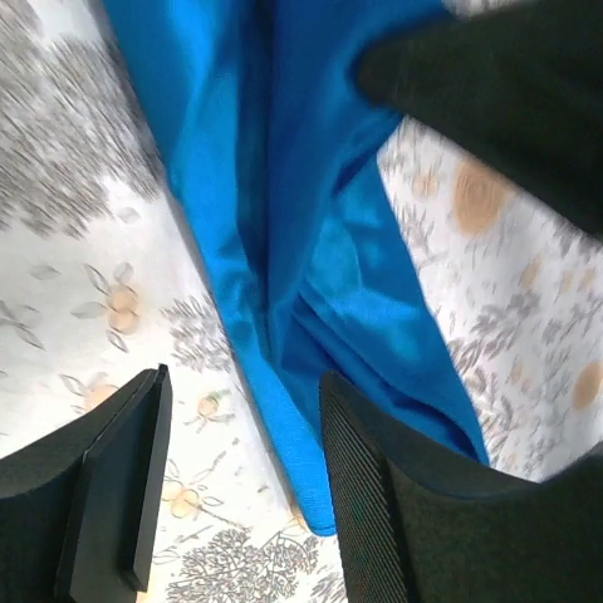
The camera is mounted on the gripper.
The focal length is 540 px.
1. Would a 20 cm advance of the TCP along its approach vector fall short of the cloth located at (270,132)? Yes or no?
No.
